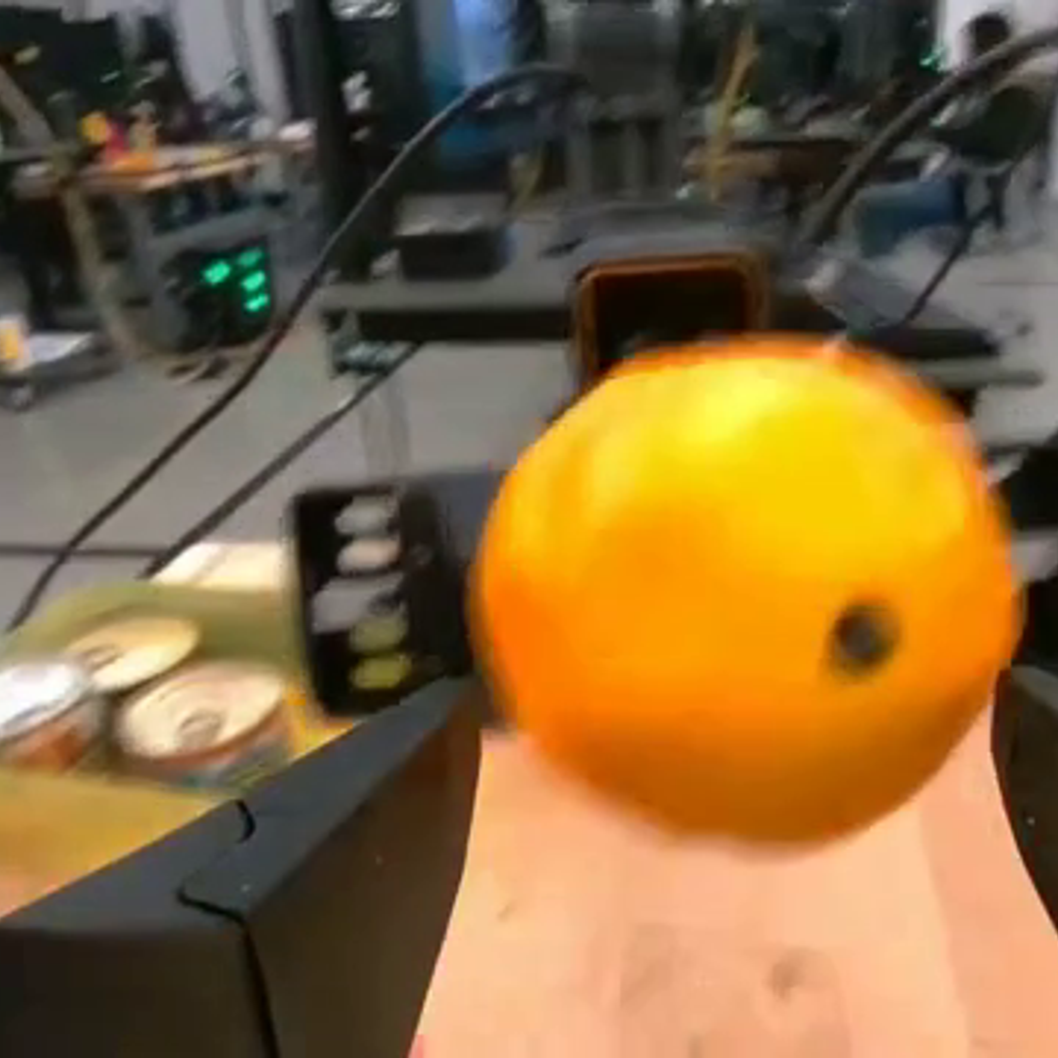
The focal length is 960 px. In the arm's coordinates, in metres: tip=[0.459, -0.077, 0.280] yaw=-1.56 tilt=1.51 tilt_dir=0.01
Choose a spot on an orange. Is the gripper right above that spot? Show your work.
Orange: at (739, 589)
Going straight down, the gripper lands at: (730, 705)
Gap right in the image ≈ 0.000 m
Gap up in the image ≈ -0.009 m (as if seen from straight overhead; perspective puts the point's pixel above the landing spot)
Image right, in the arm's axes = (cos(yaw), sin(yaw)) = (cos(-1.56), sin(-1.56)) = (0.011, -1.000)
Image up, in the arm's axes = (-sin(yaw), cos(yaw)) = (1.000, 0.011)
Move = gap right × image right + gap up × image up = 0.000 × (0.011, -1.000) + (-0.009) × (1.000, 0.011) = (-0.009, 0.000) m
Goal = tip + move = (0.459, -0.077) + (-0.009, 0.000) = (0.450, -0.077) m
Distance to move = √((-0.009)² + 0.000²) = 0.009 m
Lined up (within 0.02 m)? 0.009 < 0.02, so yes
